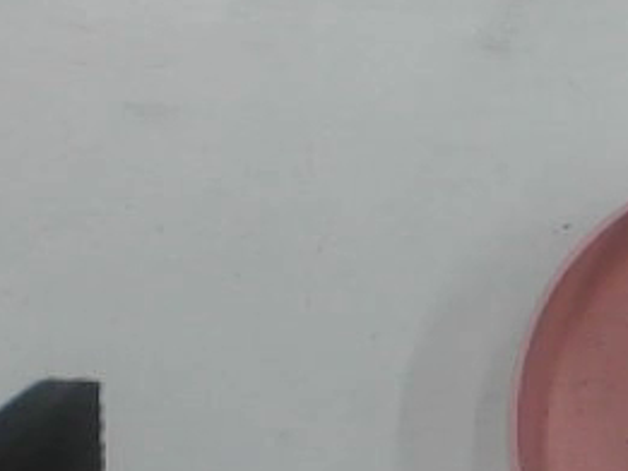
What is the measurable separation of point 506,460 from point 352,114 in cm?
16.2

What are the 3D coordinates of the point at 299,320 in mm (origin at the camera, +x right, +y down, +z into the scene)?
(-5, 30, 428)

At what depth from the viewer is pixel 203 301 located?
439 mm

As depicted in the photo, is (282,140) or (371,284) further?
(282,140)

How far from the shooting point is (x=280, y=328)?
1.403 ft

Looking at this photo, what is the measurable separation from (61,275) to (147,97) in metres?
0.089

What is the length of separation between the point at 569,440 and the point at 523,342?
0.035 meters

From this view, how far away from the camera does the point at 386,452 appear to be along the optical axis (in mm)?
394

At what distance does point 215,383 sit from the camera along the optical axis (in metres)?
0.417

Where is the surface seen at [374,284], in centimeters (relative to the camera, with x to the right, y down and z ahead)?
(2.2, 1.8, 43.4)

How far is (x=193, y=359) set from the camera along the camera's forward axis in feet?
1.391

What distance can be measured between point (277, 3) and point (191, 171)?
0.323ft

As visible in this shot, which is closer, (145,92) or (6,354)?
(6,354)

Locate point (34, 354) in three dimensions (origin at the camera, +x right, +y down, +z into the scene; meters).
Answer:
(-0.095, 0.040, 0.433)

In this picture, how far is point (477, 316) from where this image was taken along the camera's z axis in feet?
1.380

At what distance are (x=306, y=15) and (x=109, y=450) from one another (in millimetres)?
209

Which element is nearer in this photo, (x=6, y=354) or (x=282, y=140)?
(x=6, y=354)

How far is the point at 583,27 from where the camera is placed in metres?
0.500

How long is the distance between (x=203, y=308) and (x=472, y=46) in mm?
162

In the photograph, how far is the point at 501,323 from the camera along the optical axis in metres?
0.417

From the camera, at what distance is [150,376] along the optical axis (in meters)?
0.422
